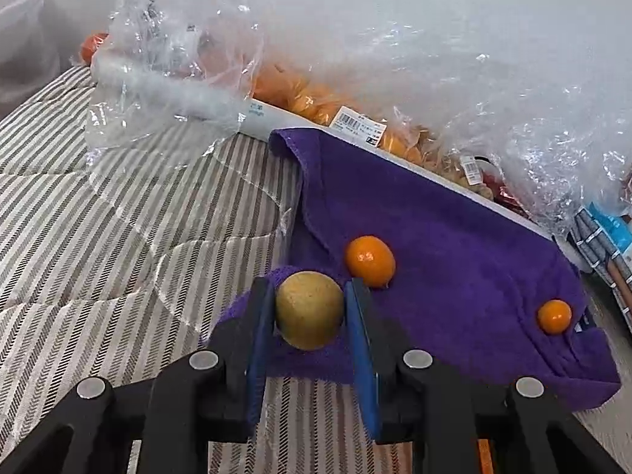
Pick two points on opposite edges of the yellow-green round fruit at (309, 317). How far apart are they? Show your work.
Physical span ≈ 2.6 cm
Edges: (309, 270), (309, 351)
Span in the image = 351 - 270 = 81 px
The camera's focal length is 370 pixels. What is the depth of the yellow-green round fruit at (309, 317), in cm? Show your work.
Distance = focal length * physical span / span in the image = 370 * 2.6 / 81 = 11.9 cm
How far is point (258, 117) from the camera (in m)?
0.337
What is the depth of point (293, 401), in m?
0.171
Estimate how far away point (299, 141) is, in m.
0.297
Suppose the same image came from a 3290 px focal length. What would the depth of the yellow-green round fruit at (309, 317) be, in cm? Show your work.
Distance = focal length * physical span / span in the image = 3290 * 2.6 / 81 = 105.6 cm
